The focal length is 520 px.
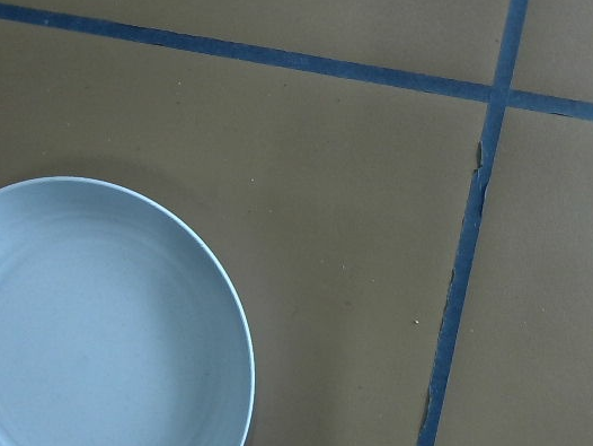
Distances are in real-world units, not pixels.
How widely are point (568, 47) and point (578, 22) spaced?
1.6cm

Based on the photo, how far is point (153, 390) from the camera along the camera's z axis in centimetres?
33.0

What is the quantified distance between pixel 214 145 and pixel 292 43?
0.257 feet

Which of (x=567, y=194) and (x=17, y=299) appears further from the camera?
(x=17, y=299)

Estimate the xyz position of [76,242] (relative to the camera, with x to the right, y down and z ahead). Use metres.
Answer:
(-0.137, 0.012, 0.332)

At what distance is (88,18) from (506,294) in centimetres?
31.1

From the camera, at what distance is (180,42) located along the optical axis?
12.94 inches

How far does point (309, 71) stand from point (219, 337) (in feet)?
0.557

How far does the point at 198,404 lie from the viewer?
32.4 centimetres

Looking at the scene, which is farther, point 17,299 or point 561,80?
point 17,299

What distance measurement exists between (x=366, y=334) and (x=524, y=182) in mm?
130

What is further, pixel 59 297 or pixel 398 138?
pixel 59 297

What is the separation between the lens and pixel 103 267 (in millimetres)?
332

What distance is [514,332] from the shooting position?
0.303m

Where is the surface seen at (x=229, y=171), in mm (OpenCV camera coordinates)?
(-42, -32, 326)

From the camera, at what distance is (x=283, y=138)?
0.321 meters

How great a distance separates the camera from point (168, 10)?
1.081ft

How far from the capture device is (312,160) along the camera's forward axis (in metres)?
0.318

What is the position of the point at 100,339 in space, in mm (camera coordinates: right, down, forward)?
(-123, 73, 334)

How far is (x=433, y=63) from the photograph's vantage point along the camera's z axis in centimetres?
30.7

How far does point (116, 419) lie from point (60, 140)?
18.0 cm
